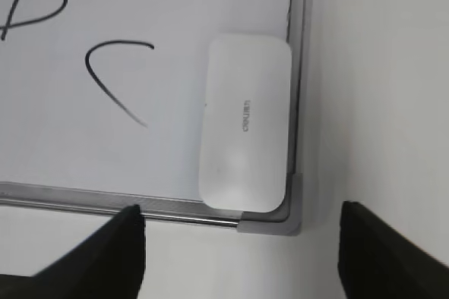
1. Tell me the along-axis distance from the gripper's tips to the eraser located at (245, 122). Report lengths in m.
Estimated 0.163m.
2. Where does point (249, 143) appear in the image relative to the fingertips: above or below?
In the image, point (249, 143) is above the fingertips.
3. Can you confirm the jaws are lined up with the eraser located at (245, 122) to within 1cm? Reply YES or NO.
NO
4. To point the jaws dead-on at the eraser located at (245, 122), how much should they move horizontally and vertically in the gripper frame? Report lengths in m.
Move 0.006m to the right and 0.023m down.
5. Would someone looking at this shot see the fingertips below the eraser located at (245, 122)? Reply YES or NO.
YES.
